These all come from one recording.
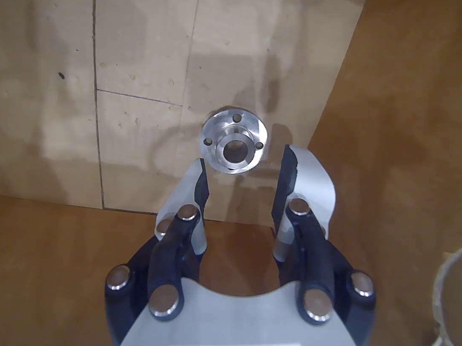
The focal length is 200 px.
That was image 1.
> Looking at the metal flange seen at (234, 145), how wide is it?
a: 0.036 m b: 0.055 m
b
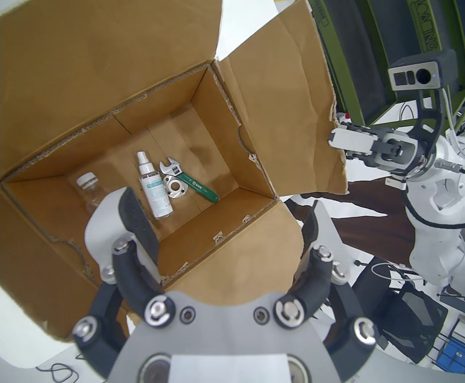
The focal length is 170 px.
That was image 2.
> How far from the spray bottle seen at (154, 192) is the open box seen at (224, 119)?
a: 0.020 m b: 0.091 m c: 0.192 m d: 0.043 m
c
